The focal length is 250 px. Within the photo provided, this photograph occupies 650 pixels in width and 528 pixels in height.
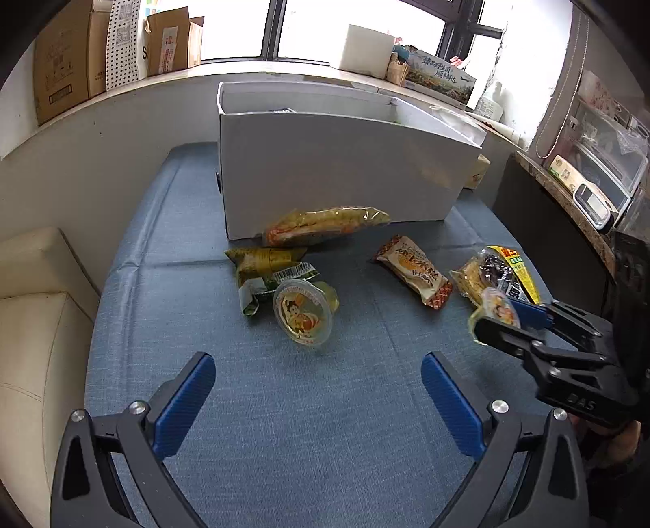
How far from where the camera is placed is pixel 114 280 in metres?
0.172

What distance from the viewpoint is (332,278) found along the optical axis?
0.708 feet

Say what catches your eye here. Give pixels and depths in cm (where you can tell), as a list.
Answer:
- cream sofa [33, 325]
- long clear-wrapped snack [325, 226]
- white open box [345, 171]: 20.3 cm
- green leaf-wrapped packet [264, 264]: 17.0 cm

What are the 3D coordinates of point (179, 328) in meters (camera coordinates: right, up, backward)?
(-0.105, -0.035, -0.162)

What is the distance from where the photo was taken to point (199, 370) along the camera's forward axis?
0.090m

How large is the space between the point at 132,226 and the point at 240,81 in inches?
11.47

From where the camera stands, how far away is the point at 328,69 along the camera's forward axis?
509 millimetres

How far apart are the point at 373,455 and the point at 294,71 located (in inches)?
22.07

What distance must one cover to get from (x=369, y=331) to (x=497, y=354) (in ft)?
0.459

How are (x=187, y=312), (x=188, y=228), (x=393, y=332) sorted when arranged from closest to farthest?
(x=187, y=312), (x=393, y=332), (x=188, y=228)

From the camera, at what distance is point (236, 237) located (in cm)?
22.3

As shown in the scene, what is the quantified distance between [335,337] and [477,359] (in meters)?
0.136

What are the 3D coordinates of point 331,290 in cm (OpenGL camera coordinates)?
(0.7, -0.6, -17.5)

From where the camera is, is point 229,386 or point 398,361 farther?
point 398,361

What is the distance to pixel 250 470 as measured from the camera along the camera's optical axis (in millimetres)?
114

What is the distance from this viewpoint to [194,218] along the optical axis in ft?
0.773

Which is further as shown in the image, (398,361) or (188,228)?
(188,228)

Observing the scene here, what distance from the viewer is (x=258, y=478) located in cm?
11.2
